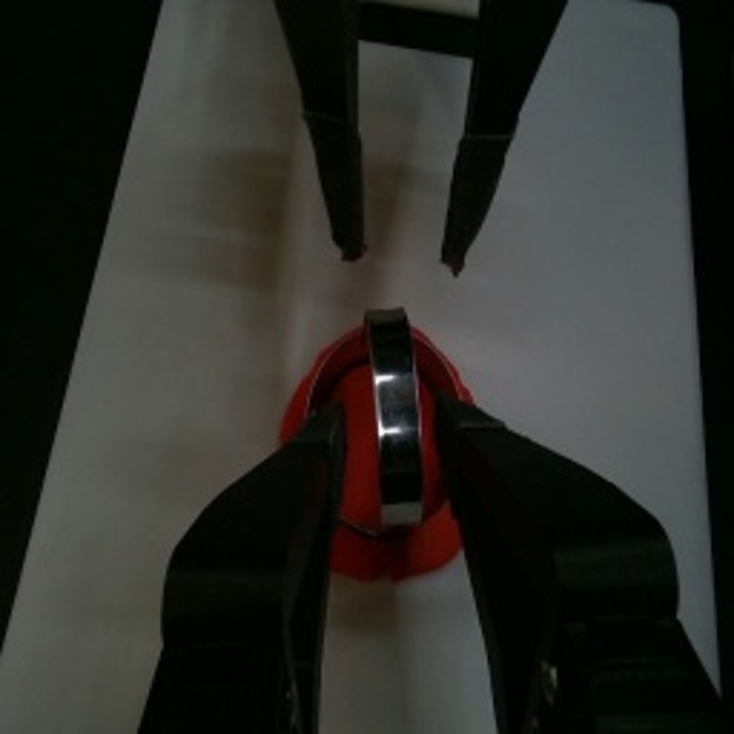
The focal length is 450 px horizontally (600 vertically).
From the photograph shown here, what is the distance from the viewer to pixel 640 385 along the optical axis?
20.2cm

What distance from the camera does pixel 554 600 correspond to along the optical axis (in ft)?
0.233

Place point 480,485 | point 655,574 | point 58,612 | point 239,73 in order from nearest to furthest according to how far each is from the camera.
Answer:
point 655,574 < point 480,485 < point 58,612 < point 239,73

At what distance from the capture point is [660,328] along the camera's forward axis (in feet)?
0.684

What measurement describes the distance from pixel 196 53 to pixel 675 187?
0.252 meters

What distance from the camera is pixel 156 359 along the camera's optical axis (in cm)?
19.8

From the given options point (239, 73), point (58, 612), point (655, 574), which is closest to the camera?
point (655, 574)

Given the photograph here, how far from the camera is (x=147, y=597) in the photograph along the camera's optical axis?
0.177 metres

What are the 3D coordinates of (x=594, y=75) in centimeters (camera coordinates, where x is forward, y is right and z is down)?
(23.8, 12.4, -11.7)

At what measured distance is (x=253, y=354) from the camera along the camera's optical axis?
0.656ft

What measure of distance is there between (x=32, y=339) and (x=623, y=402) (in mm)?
266

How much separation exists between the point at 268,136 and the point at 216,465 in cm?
12.5

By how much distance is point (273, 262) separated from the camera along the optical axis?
210mm

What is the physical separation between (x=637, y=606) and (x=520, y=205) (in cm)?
17.7

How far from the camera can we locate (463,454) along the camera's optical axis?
4.50 inches

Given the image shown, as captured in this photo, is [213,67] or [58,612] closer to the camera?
[58,612]

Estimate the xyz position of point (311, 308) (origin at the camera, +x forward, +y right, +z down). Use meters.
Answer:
(0.206, -0.024, -0.020)

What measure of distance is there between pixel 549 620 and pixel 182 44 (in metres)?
0.261

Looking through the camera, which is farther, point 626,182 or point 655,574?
point 626,182

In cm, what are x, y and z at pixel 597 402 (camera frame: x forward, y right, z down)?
(20.0, 10.5, 1.2)

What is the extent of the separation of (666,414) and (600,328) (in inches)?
1.57

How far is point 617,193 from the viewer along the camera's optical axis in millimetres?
223
